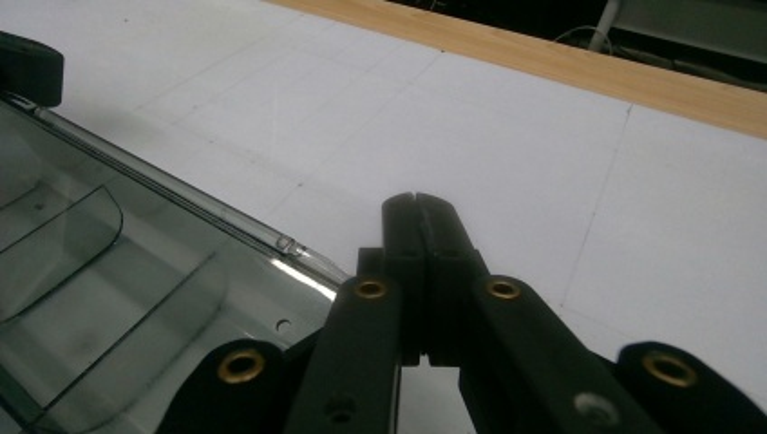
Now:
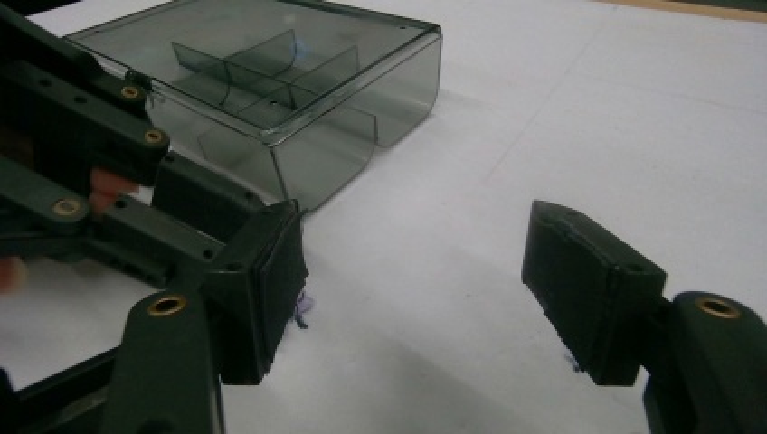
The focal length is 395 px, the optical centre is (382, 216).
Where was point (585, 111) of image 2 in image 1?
out of view
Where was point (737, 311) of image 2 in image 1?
on the gripper
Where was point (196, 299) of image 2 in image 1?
on the gripper
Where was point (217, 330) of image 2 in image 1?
on the gripper
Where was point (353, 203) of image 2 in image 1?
out of view
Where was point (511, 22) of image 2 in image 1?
[469, 139]
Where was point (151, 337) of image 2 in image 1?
on the gripper
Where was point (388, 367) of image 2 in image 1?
out of view
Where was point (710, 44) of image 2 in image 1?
out of view
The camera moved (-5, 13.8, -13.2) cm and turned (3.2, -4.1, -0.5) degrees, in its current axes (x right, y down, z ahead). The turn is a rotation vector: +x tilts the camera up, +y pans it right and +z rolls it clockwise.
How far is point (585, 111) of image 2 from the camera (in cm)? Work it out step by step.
Same point in image 1: out of view, so can't triangulate
Depth ≈ 23.6 cm
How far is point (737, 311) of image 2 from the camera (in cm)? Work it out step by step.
Same point in image 1: it moves with the camera, so can't triangulate
Depth ≈ 6.3 cm
